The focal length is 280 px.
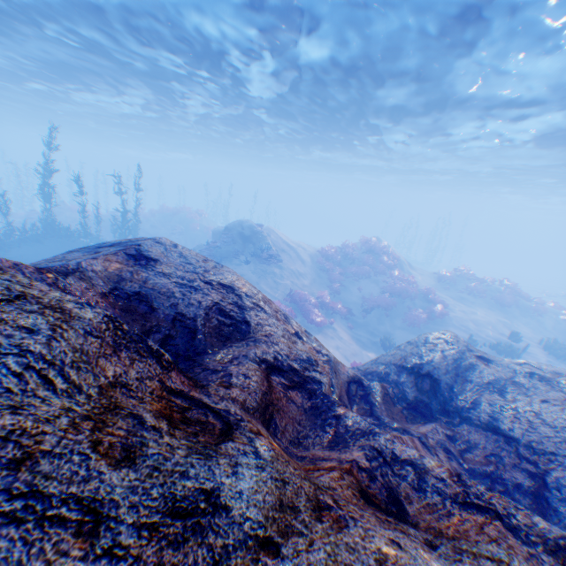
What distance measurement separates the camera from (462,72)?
40.7 feet

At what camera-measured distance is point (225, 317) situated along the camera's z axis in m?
3.40

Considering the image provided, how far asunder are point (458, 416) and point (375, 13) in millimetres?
12345

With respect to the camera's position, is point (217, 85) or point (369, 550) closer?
point (369, 550)

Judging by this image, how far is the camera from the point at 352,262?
21.8 metres

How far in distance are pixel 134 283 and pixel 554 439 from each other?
6.37 m

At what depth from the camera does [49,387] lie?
135 cm

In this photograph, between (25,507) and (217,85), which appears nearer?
(25,507)

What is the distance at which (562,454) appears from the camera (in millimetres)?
4098

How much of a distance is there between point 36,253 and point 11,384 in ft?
68.2

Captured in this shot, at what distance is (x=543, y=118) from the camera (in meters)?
15.8

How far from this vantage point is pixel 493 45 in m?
10.3

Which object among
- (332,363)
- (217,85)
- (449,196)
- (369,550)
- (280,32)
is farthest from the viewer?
(449,196)

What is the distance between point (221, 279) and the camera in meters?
3.88

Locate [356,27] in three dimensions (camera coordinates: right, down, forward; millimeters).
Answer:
(2715, -9382, 10406)

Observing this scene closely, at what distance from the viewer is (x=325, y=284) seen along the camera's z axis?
1953cm

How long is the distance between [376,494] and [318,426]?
850 millimetres

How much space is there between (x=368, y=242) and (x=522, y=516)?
2111 cm

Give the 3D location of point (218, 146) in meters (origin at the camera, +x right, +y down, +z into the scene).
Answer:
(-8.67, -18.48, 38.28)

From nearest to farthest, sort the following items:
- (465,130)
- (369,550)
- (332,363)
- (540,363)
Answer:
(369,550), (332,363), (540,363), (465,130)

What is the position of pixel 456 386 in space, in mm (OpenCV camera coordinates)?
(3629, 2170, 5910)

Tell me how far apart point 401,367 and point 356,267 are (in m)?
15.2

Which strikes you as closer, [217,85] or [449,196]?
[217,85]
